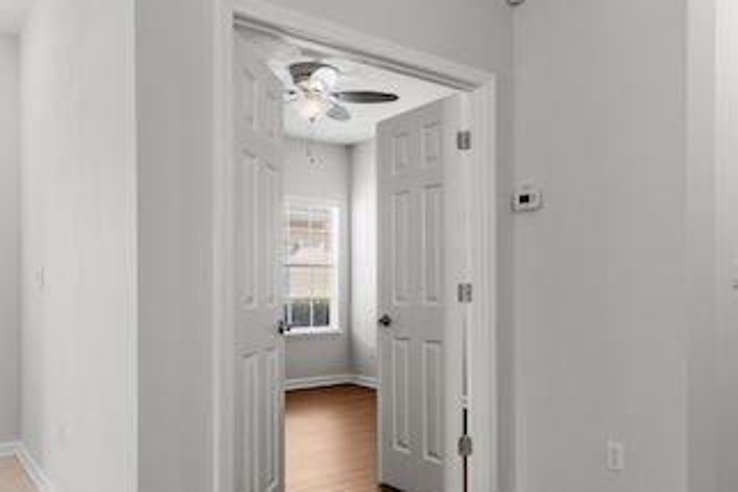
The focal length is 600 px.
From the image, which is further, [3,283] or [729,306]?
[3,283]

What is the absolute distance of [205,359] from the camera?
2099 millimetres

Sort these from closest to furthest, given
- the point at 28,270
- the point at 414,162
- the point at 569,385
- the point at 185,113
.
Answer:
the point at 185,113, the point at 569,385, the point at 414,162, the point at 28,270

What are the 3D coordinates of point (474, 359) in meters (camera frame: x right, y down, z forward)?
(0.53, 0.57, 2.93)

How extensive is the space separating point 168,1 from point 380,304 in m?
2.00

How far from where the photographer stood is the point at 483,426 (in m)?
2.90

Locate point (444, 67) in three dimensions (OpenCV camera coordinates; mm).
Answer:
(359, -812, 2882)

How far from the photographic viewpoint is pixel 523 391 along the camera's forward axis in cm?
299

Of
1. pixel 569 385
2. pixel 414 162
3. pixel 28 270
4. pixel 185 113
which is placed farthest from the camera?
pixel 28 270

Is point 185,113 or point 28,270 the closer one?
point 185,113

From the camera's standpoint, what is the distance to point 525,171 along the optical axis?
3.07 m

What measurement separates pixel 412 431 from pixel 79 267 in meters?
1.87

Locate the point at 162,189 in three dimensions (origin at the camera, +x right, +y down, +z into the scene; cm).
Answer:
(-68, -18, 204)

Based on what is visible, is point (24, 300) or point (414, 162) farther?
point (24, 300)

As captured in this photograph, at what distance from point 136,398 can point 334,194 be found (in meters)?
5.74

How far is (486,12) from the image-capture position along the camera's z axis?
10.1ft

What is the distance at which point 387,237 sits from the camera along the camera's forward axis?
139 inches

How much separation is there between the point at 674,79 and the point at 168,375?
7.39 feet

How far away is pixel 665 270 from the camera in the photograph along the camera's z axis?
8.03ft

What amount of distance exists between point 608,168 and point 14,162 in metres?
3.90

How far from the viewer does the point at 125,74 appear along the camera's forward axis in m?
2.11

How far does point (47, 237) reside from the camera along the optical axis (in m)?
3.33

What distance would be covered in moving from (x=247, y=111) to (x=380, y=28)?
0.71 m
